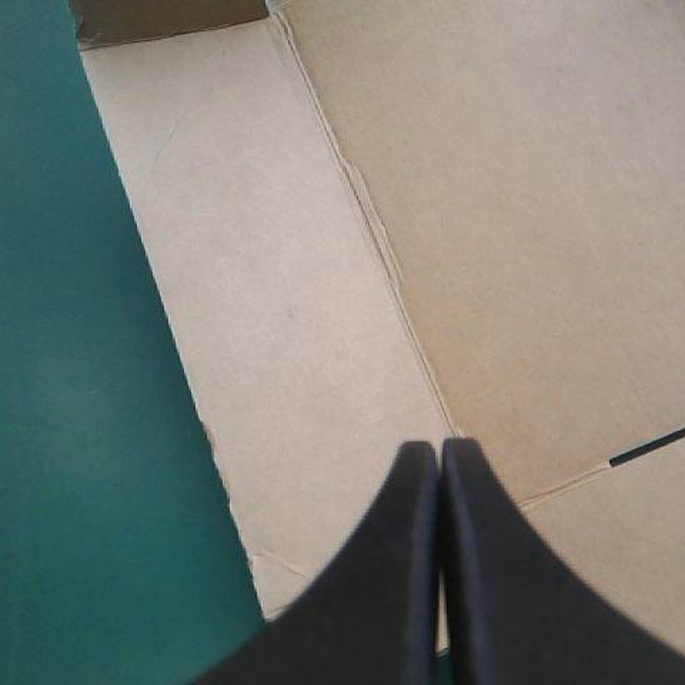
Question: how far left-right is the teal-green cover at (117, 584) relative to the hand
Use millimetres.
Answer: 139 mm to the left

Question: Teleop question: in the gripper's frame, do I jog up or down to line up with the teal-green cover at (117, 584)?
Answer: down

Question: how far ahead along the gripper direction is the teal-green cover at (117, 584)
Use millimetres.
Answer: 150 mm

